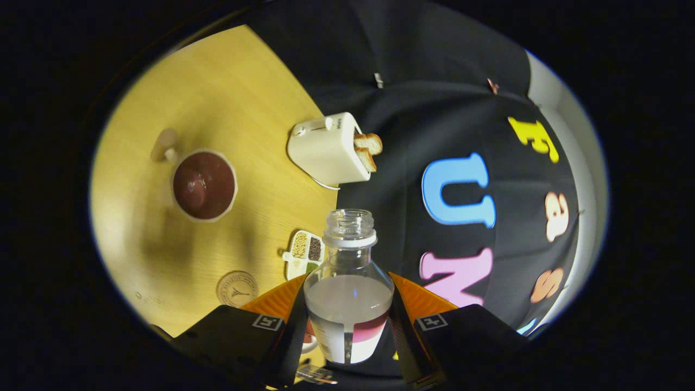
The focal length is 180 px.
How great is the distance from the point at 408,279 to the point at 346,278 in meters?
0.571

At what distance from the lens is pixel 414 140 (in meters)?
0.714

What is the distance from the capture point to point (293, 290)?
0.357 feet

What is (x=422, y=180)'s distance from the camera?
0.653 metres

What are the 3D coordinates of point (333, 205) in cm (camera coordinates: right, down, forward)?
(-6.5, 1.1, 63.0)

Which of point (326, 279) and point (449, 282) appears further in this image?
point (449, 282)

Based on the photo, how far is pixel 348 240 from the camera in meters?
0.097

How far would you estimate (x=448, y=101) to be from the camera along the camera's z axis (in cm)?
70.9

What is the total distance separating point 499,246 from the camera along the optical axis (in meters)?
0.472

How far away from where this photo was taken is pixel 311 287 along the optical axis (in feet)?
0.339

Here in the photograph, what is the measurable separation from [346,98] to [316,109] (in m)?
0.436

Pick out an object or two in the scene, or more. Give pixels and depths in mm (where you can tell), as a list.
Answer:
- round coaster [237,289]: 229 mm
- clear plastic bottle [347,255]
- white toaster [326,149]: 370 mm
- white cup [203,185]
- wooden table [217,87]

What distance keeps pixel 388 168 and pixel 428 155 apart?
0.186 metres

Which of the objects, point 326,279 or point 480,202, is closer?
point 326,279

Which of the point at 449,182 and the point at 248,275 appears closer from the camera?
the point at 248,275

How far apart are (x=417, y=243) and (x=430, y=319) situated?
57.2cm

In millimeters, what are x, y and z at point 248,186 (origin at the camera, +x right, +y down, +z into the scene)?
(-202, -36, 306)

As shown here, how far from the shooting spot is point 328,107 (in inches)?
36.88
